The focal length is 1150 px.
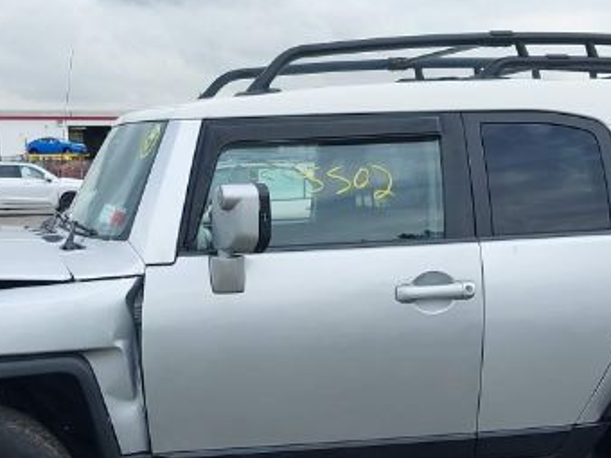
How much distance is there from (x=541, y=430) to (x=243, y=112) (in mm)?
1675

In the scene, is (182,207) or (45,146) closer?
(182,207)

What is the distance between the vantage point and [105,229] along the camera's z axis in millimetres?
4451

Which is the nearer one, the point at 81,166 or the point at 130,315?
the point at 130,315

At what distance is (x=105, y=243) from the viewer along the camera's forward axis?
4.29 m

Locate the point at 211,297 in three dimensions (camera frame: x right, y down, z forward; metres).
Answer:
(-0.33, 0.24, 4.02)

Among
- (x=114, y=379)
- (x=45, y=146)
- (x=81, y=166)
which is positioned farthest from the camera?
(x=45, y=146)

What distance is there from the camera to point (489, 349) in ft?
14.0

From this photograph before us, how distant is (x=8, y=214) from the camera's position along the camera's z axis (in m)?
34.9

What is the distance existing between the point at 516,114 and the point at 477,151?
0.79 feet

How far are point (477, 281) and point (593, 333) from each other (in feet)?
1.71

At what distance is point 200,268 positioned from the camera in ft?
13.3

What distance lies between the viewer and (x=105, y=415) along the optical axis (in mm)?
3966

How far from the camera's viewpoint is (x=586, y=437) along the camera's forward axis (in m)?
4.53

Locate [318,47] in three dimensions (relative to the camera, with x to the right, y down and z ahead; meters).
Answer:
(0.05, -0.73, 4.77)

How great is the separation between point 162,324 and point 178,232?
0.34 metres

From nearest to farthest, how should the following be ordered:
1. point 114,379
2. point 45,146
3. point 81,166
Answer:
point 114,379, point 81,166, point 45,146

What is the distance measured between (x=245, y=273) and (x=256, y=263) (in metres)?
0.06

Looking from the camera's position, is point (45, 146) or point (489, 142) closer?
point (489, 142)

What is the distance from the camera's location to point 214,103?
14.4 feet

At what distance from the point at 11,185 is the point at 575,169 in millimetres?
31709

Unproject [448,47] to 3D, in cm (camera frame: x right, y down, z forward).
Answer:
(60, -76, 499)

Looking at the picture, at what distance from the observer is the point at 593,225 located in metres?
4.47
